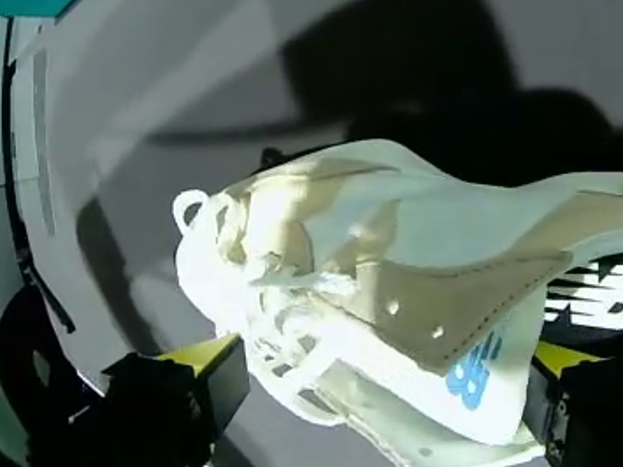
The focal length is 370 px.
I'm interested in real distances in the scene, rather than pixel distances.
pixel (379, 436) to pixel (460, 55) dist: 0.16 m
depth diff pixel (214, 79) - pixel (474, 343): 0.16 m
pixel (379, 436) vs pixel (460, 55) farther: Pixel (460, 55)
distance from camera to pixel (155, 30): 0.26 m
pixel (195, 162) depth beyond pixel (411, 330): 0.18 m
pixel (214, 79) to pixel (474, 343) dist: 0.23 m
